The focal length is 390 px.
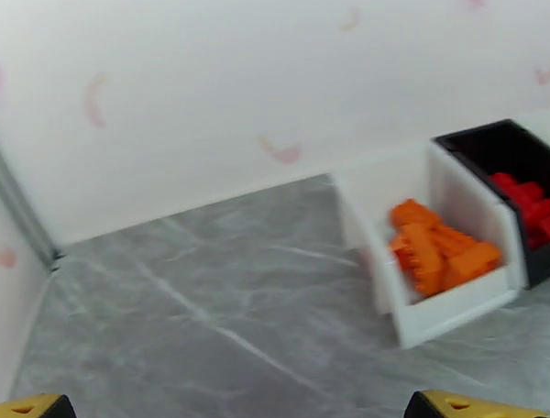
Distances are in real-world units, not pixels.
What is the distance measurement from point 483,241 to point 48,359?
45.9cm

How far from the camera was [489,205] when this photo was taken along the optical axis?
27.9cm

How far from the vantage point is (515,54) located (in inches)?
18.62

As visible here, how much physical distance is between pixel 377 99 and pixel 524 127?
210 millimetres

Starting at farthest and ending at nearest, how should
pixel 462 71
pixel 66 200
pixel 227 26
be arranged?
pixel 66 200 → pixel 462 71 → pixel 227 26

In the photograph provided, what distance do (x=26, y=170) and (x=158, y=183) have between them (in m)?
0.215

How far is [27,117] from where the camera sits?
0.447 m

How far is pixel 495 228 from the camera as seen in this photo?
275 mm

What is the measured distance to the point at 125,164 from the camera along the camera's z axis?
50.9 centimetres

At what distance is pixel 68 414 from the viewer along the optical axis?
0.261 feet

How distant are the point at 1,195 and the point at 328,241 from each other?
48.1 cm

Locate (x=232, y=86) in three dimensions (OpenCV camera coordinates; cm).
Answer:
(-5.3, -15.7, 47.2)

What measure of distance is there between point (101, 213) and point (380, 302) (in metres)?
0.434

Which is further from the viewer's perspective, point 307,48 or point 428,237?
point 307,48

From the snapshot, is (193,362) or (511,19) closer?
(193,362)

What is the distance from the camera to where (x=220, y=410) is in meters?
0.271

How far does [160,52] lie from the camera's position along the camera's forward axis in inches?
17.15

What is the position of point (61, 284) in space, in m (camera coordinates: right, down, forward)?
(-0.286, 0.100, 0.450)

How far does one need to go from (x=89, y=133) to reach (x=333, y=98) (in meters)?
0.336

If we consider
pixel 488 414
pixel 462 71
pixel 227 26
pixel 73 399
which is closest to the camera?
pixel 488 414

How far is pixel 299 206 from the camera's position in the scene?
46.7 centimetres

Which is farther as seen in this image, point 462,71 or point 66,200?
point 66,200

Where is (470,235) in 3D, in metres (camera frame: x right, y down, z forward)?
(0.184, 0.022, 0.321)
